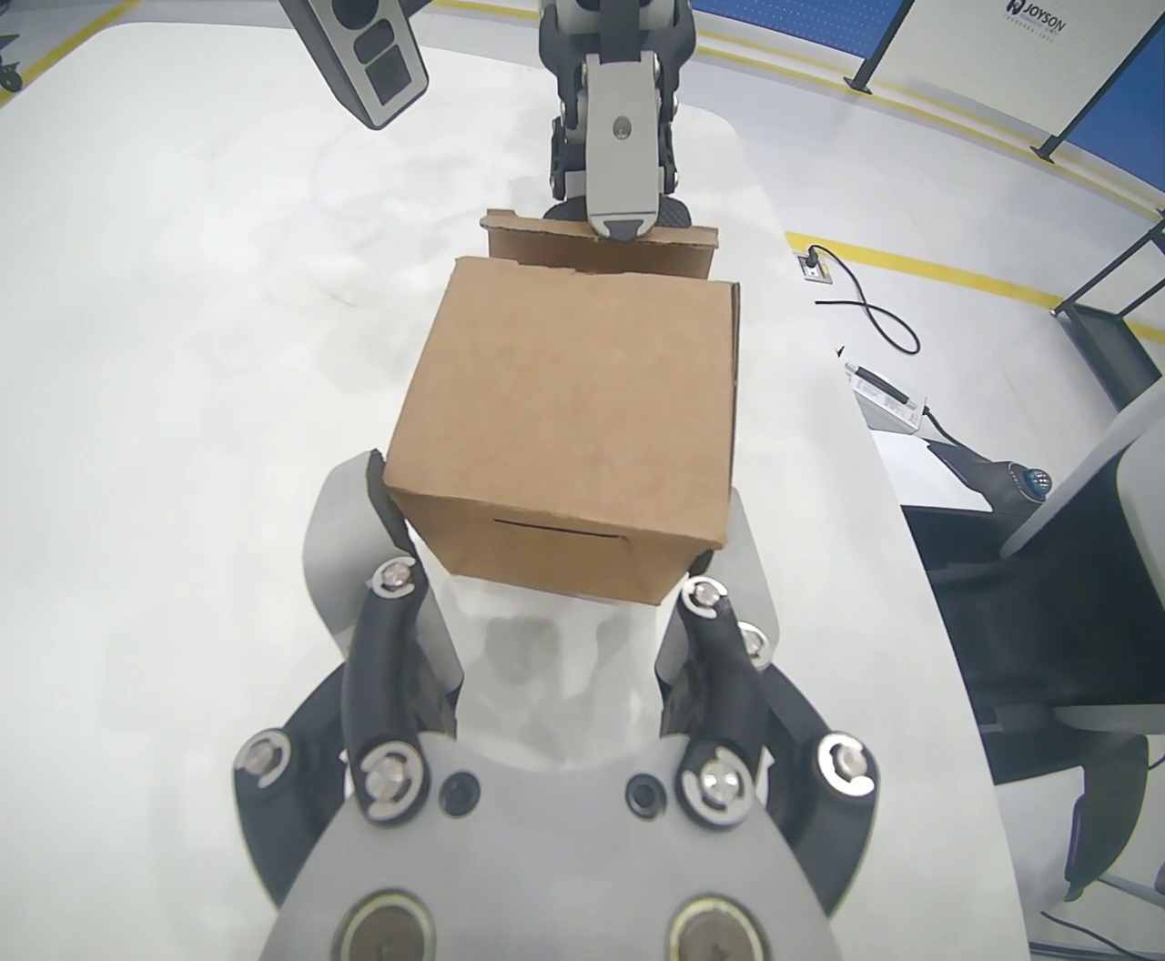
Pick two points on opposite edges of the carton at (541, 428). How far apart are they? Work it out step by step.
Actual span ≈ 8.2 cm
Edges: (400, 414), (732, 447)
Apparent span = √((732 - 400)² + (447 - 414)²) = 334 px
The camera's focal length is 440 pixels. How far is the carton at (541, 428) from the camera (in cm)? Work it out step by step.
Depth = focal length · actual span / apparent span = 440 · 8.2 / 334 = 10.8 cm
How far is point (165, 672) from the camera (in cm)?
13.7
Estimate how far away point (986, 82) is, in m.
2.166
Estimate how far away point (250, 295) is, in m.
0.213
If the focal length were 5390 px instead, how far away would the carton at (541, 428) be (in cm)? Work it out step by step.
Depth = focal length · actual span / apparent span = 5390 · 8.2 / 334 = 132.3 cm
